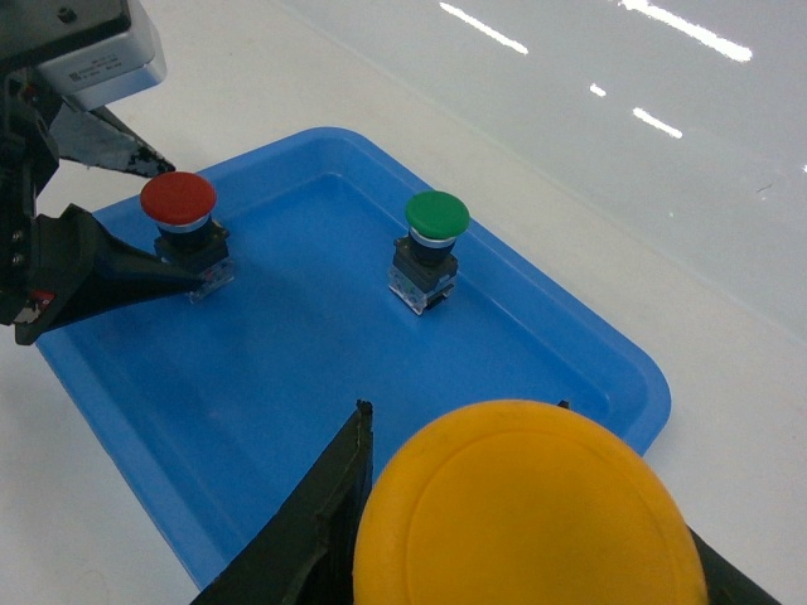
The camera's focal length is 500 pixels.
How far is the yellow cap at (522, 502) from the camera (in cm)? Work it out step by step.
Real span ≈ 4.0 cm
Endpoints: (367, 502), (672, 502)
Span in the image = 672 - 367 = 305 px
Distance from the camera = focal length · real span / span in the image = 500 · 4.0 / 305 = 6.6 cm
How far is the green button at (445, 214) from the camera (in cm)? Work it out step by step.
Real span ≈ 3.6 cm
Endpoints: (406, 214), (468, 214)
Span in the image = 468 - 406 = 62 px
Distance from the camera = focal length · real span / span in the image = 500 · 3.6 / 62 = 29.0 cm
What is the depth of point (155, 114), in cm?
43.9
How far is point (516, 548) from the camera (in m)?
0.06
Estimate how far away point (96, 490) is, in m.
0.24
